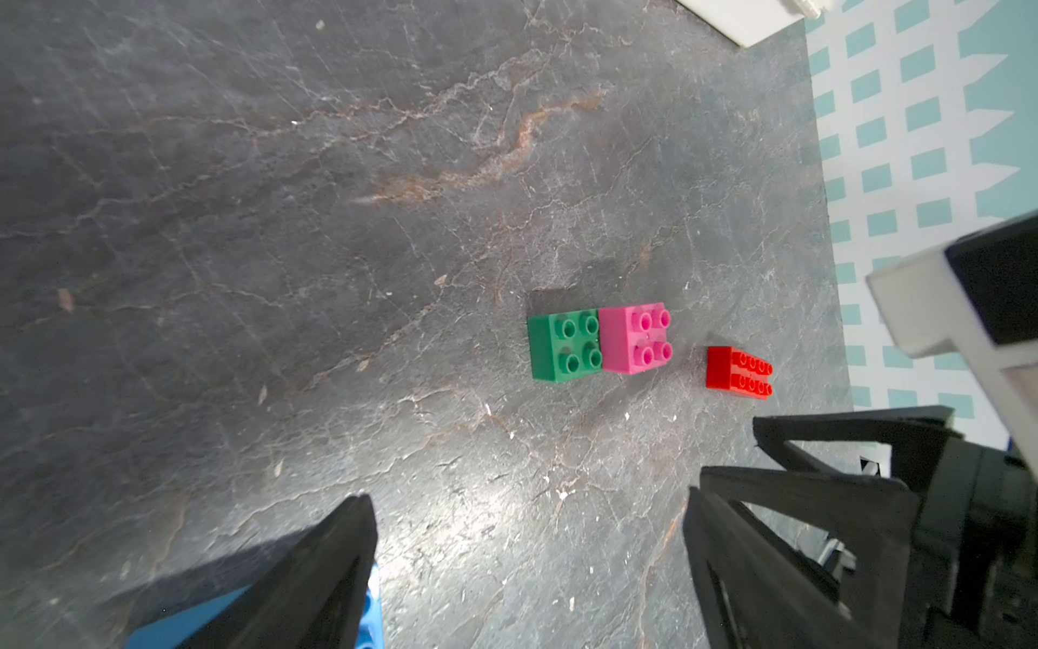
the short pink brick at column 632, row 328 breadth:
3.6 centimetres
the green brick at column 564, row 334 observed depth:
18.2 centimetres
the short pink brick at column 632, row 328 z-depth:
18.0 centimetres
